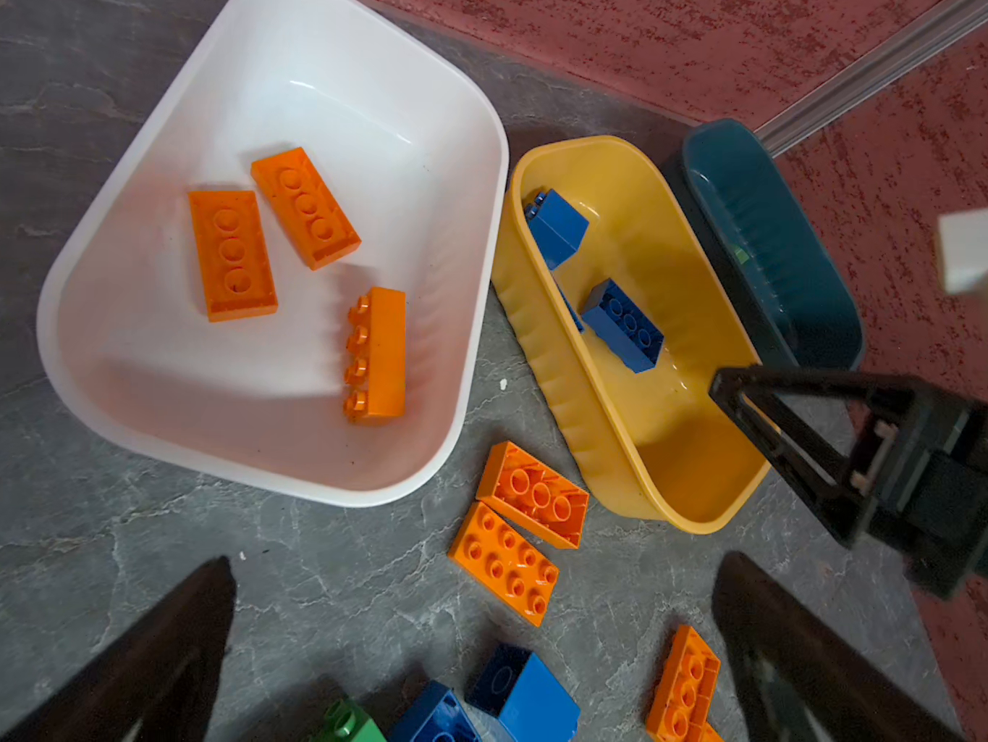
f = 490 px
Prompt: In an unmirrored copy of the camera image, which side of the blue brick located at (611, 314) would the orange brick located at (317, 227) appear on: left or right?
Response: left

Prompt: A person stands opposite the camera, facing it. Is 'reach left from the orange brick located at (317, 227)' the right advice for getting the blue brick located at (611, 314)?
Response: yes

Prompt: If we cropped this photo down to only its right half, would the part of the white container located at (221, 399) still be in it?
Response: no

